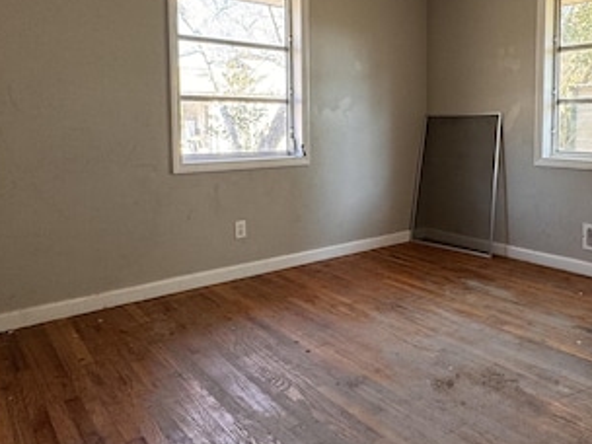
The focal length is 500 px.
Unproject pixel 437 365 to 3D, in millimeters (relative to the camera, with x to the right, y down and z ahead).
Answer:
(685, 661, 2405)

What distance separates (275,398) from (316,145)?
226 centimetres

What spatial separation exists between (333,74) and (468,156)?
1374 millimetres

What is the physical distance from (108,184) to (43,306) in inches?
29.7

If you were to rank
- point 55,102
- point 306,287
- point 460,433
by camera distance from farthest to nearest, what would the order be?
point 306,287, point 55,102, point 460,433

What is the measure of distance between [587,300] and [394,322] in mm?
1269

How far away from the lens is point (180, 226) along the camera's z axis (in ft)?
11.7

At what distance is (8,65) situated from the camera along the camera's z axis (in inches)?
114

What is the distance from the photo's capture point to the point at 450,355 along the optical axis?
97.9 inches

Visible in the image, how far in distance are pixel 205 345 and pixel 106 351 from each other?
1.55 ft

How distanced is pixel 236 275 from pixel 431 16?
114 inches

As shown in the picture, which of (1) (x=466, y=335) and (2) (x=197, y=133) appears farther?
(2) (x=197, y=133)

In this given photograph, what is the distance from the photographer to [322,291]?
138 inches

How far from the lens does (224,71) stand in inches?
143

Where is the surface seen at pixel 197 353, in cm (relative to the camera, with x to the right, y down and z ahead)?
(-45, 62, 272)

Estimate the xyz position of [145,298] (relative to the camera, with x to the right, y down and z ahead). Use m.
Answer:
(-0.91, 0.45, 3.50)

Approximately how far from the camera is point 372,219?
14.7 feet

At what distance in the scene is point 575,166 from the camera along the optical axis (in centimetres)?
341

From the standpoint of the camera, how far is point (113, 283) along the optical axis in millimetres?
3407

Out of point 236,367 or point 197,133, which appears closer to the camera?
point 236,367

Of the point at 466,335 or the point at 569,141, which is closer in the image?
the point at 466,335

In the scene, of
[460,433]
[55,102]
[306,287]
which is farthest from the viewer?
[306,287]

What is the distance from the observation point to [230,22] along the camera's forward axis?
11.8ft
